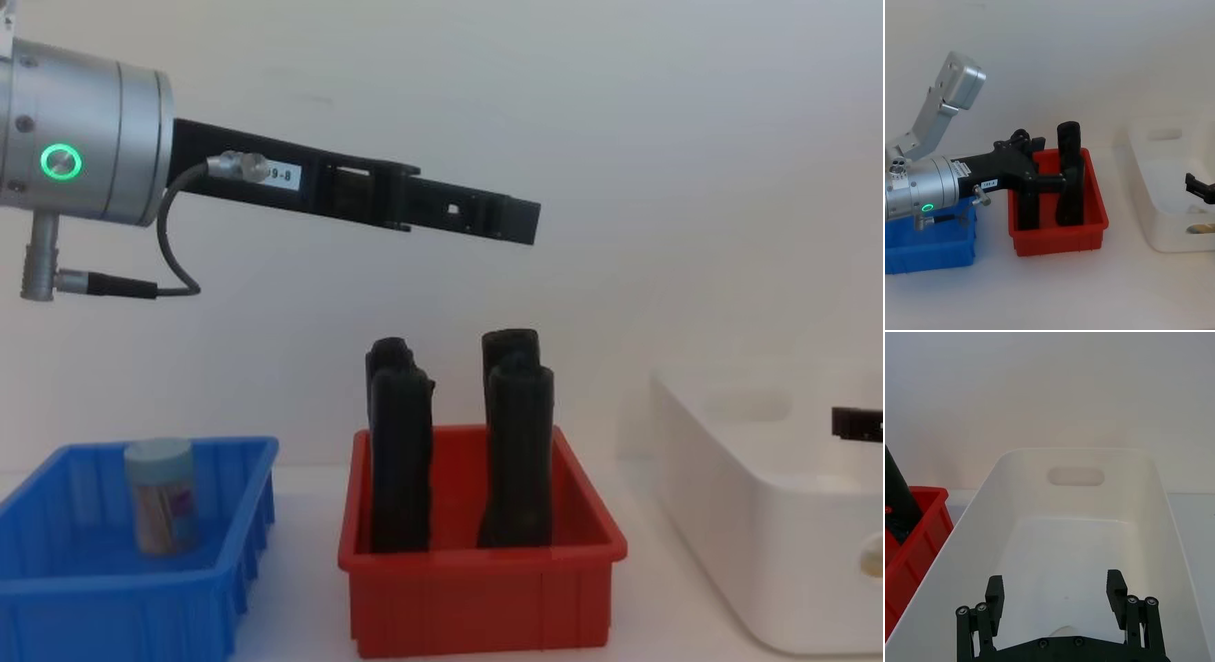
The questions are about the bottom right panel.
Tell which is farther away: the point at (952, 565) or the white box located at (1037, 469).
Answer:
white box located at (1037, 469)
Tell me how far it is between the point at (1067, 437) and the white box located at (1037, 469). [m]
Answer:
0.080
Does the camera see the point at (1067, 437) from a shorter distance than the point at (1207, 566)? Reply YES or NO.
Answer:
NO
How far does the camera sit from the point at (996, 513) in m?
Answer:
0.337
What depth would a depth sensor at the camera report for the point at (1093, 626) in m?
Answer:
0.280
how far away is the point at (1128, 422) from the camera in this shot
[m]
Answer:
0.386
How far from the camera would you say the point at (1089, 558) is in m?
Answer:
0.350
